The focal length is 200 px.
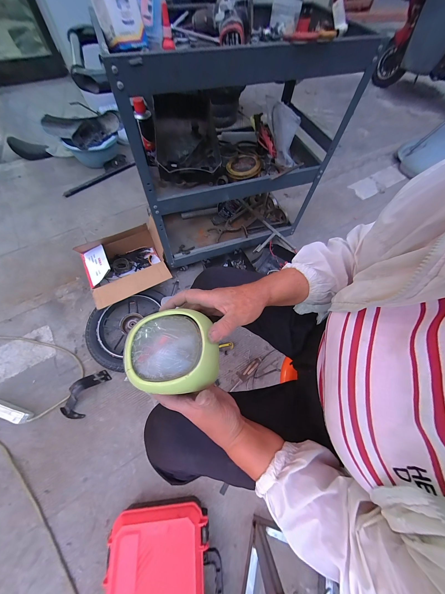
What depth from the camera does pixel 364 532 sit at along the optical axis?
8.32 inches

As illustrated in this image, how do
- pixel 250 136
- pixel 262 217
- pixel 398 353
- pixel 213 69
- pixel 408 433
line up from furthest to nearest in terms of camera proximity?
pixel 262 217, pixel 250 136, pixel 213 69, pixel 398 353, pixel 408 433

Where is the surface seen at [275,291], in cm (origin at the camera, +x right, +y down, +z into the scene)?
(8.2, -0.8, 31.6)

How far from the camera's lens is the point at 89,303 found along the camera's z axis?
0.964m

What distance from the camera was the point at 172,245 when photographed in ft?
3.318

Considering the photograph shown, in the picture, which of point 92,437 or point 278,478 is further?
point 92,437

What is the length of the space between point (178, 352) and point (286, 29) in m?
0.947

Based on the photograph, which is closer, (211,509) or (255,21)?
(255,21)

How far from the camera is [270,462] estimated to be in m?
0.272

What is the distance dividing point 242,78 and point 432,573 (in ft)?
2.510

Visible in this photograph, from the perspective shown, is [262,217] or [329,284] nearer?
[329,284]

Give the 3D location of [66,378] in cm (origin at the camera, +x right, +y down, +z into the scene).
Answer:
(-62.2, 32.4, 80.6)

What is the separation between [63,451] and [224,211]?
122.0cm

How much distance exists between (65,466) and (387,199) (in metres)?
2.165

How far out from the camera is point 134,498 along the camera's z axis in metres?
0.664

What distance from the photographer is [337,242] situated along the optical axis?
0.342m

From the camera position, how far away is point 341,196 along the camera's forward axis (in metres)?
1.361

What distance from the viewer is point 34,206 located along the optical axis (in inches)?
48.61

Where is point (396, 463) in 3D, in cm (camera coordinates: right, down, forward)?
(14.6, 13.9, 17.1)

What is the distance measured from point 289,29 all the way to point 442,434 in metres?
0.984

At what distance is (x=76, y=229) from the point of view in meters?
1.167

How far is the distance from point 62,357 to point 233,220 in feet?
3.382

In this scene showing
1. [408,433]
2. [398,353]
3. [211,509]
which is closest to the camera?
[408,433]
